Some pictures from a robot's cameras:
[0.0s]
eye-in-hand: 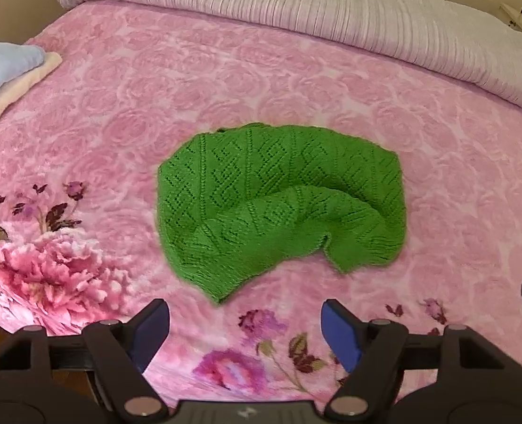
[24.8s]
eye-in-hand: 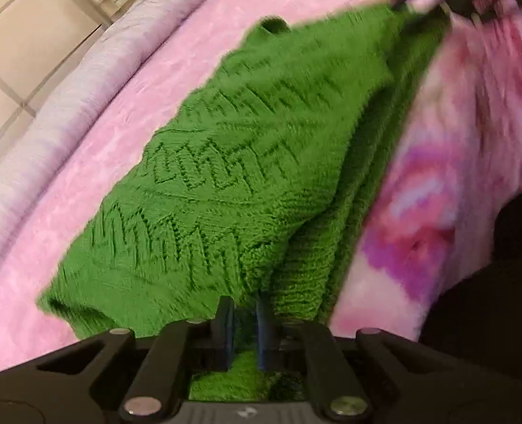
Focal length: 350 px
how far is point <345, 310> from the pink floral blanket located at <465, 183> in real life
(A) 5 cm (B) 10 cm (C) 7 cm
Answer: (B) 10 cm
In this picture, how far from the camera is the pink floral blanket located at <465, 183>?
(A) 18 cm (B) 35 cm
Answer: (A) 18 cm
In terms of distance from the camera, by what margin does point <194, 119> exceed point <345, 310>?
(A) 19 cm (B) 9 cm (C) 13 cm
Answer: (C) 13 cm
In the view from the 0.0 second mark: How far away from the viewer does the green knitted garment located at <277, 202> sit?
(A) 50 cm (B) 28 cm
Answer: (A) 50 cm
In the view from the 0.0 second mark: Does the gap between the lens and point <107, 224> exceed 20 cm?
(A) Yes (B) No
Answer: (A) Yes
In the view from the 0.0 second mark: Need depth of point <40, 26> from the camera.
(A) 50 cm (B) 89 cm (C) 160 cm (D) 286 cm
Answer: (C) 160 cm
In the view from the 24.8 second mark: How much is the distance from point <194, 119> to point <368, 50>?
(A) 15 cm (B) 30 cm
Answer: (A) 15 cm
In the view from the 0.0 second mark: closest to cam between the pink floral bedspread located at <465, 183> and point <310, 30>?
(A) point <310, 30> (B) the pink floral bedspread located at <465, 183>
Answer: (B) the pink floral bedspread located at <465, 183>
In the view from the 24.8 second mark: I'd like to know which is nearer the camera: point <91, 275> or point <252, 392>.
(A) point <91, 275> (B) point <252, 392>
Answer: (B) point <252, 392>
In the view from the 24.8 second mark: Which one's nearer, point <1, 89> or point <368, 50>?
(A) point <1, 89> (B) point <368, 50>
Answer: (B) point <368, 50>
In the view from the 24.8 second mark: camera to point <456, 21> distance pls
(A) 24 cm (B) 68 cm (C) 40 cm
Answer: (A) 24 cm
